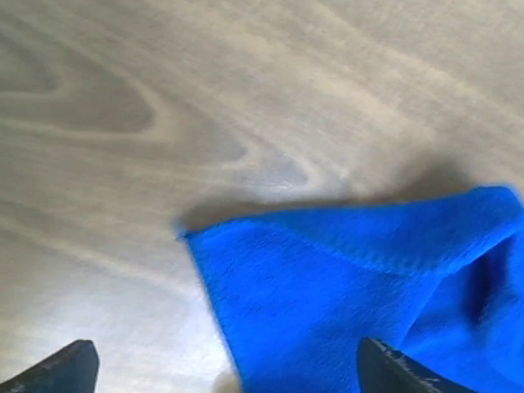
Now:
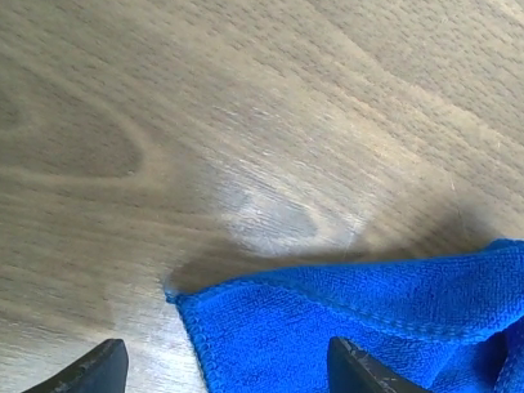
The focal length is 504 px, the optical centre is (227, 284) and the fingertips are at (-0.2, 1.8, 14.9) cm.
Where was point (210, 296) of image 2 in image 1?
[213, 235]
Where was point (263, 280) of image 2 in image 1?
[260, 223]
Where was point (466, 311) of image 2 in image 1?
[439, 246]
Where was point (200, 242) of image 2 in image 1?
[204, 189]
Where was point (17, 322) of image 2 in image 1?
[54, 257]
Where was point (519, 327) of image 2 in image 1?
[493, 266]
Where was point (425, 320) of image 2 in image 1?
[404, 254]
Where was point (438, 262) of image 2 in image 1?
[416, 206]
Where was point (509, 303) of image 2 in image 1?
[476, 237]
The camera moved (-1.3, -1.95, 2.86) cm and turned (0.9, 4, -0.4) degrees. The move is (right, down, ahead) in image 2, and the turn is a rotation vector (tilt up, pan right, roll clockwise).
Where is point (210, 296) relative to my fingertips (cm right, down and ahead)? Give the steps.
Same point in image 1: (213, 235)
Lens distortion: small
Without the rotation = (213, 235) rotated by (-0.9, -4, 0.4) degrees = (178, 243)
Parallax in y = 243 − 296 = -53 px
Pixels from centre = 243 − 284 = -41 px
Depth = (focal length × move down − pixels from centre × move ahead) / parallax = (504 × (-1.95) − (-41) × 2.86) / (-53) = (-982.8 − (-117.26)) / (-53) = -865.54 / (-53) = 16.3 cm
Right of the camera = (x − centre x) × depth / focal length = (210 − 227) × 16.3 / 504 = -0.5 cm
Down from the camera = (y − centre y) × depth / focal length = (296 − 284) × 16.3 / 504 = 0.4 cm
From the fingertips = (right, down, depth) − fingertips = (-0.5, 0.4, 16.3) − (-0.2, 1.8, 14.9) = (-0.3, -1.4, 1.4) cm
If I closed now, would that point be between the fingertips? no
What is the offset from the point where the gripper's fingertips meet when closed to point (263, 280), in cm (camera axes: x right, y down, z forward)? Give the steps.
Same point in image 1: (260, 223)
Lens distortion: small
Without the rotation = (260, 223) rotated by (-0.9, -4, 0.4) degrees = (225, 231)
Parallax in y = 231 − 280 = -49 px
Pixels from centre = 231 − 284 = -53 px
Depth = (focal length × move down − pixels from centre × move ahead) / parallax = (504 × (-1.95) − (-53) × 2.86) / (-49) = (-982.8 − (-151.58)) / (-49) = -831.22 / (-49) = 17.0 cm
Right of the camera = (x − centre x) × depth / focal length = (263 − 227) × 17.0 / 504 = 1.2 cm
Down from the camera = (y − centre y) × depth / focal length = (280 − 284) × 17.0 / 504 = -0.1 cm
From the fingertips = (right, down, depth) − fingertips = (1.2, -0.1, 17.0) − (-0.2, 1.8, 14.9) = (1.4, -1.9, 2.1) cm
If I closed now, would that point be between the fingertips? no
